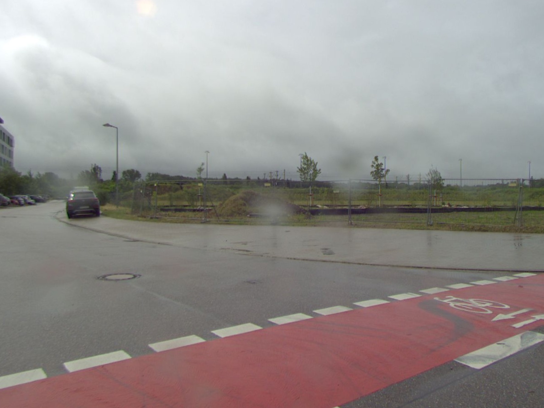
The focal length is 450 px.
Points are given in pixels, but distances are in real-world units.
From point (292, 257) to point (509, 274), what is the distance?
4.87 m

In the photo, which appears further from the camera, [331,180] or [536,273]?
[331,180]

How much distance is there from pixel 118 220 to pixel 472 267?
18.9 meters

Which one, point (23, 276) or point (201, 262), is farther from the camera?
point (201, 262)

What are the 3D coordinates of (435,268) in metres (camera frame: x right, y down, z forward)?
(3.30, 1.25, 9.10)

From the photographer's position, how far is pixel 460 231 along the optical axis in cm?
1693

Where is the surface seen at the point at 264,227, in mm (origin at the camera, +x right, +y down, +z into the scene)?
(-337, 942, 19408)

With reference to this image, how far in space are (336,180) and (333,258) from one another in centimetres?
982

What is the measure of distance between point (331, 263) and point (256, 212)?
1555 centimetres

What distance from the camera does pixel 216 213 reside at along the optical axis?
27.5 meters

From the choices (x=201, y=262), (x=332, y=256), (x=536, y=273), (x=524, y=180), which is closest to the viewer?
(x=536, y=273)

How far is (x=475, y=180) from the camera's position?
1840 centimetres

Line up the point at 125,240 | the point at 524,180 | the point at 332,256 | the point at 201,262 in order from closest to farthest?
1. the point at 201,262
2. the point at 332,256
3. the point at 125,240
4. the point at 524,180

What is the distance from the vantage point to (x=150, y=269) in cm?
870

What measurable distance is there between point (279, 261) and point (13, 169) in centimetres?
7941

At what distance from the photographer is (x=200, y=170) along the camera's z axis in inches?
2165

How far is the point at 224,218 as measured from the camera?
77.3 ft

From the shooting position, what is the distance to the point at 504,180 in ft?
58.7

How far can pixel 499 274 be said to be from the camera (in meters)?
8.39

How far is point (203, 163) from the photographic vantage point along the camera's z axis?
5506 cm

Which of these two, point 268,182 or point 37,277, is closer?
point 37,277

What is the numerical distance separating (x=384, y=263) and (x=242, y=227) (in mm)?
10558

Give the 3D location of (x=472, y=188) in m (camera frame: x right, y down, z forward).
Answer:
(8.28, -0.61, 18.53)
